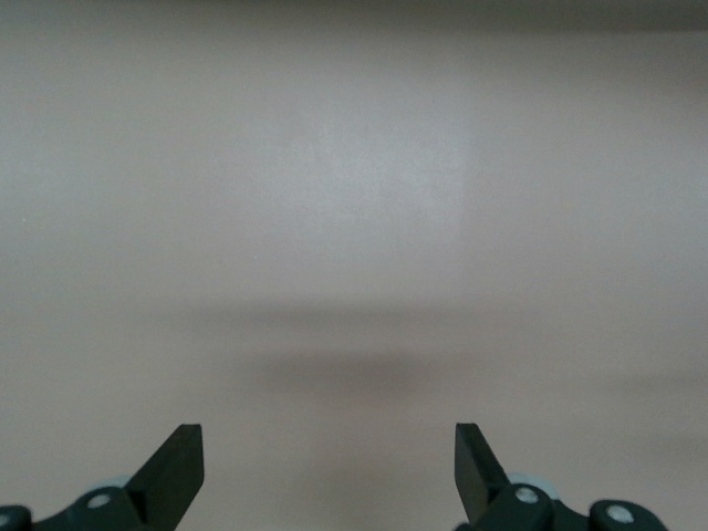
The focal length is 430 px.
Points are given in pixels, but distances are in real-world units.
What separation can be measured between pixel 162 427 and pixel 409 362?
0.356m

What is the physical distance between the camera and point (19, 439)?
0.597 meters

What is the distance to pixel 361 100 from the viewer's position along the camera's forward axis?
0.539 m

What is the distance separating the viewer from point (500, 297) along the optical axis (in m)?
0.569

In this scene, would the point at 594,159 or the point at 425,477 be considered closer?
the point at 594,159

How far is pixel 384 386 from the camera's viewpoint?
0.585 m

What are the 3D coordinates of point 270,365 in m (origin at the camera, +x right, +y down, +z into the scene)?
(-0.118, 0.130, 0.583)

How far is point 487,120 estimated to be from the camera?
1.776 ft

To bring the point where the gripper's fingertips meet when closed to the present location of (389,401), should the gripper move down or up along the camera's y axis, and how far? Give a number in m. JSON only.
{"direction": "down", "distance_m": 0.117}

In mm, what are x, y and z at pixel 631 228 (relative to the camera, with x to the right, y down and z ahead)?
(359, -55, 557)

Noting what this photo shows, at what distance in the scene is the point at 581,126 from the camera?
1.778 ft

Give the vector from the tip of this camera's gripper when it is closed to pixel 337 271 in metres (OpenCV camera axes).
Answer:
(-0.015, -0.061, 0.402)

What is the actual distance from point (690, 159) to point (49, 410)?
92.3 cm

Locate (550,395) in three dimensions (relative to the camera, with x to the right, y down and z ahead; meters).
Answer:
(0.264, 0.172, 0.584)

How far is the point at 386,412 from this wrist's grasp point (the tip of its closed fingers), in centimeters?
44.9

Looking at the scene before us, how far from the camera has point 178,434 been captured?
0.138 metres

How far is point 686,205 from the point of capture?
0.553 m

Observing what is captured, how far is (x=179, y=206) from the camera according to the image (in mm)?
556

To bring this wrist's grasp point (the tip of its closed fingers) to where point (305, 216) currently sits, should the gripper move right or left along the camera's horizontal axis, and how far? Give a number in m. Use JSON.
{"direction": "left", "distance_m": 0.057}

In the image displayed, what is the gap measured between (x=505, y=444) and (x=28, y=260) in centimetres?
69.3

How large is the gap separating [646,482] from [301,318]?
0.537 metres

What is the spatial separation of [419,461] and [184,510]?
0.522 metres

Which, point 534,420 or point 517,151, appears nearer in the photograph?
point 517,151

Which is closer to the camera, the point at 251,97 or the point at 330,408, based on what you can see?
the point at 251,97

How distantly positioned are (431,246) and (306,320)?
0.632ft
